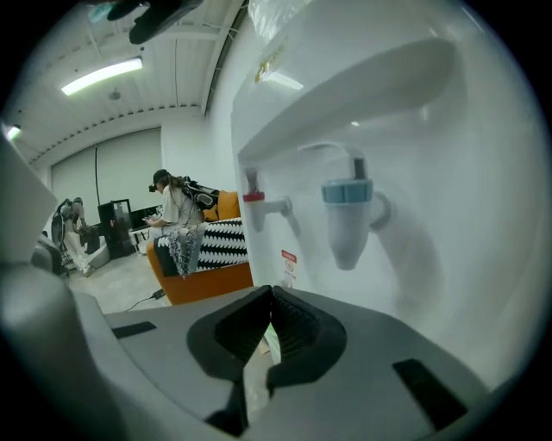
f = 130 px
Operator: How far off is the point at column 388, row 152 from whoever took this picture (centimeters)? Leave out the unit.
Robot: 6.1
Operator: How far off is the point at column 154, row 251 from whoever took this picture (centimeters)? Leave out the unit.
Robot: 41.9
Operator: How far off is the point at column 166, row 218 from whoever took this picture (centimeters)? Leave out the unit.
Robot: 99.1
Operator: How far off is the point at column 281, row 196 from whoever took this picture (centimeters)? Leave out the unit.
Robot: 16.3
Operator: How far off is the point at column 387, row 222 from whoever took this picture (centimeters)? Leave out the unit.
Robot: 7.3
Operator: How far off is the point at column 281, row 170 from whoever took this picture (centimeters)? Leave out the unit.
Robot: 15.3
